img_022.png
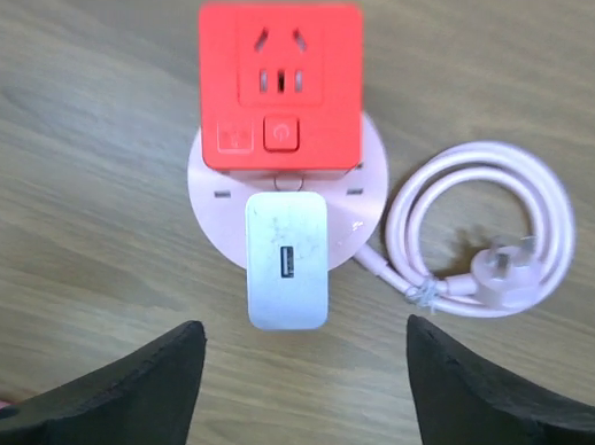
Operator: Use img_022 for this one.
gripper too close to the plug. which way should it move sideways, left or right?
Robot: left
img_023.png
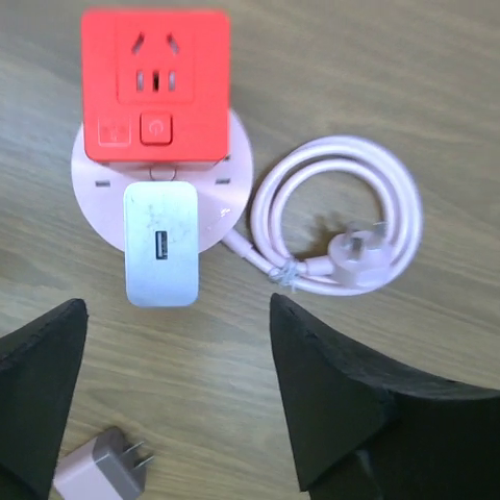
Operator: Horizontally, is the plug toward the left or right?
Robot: right
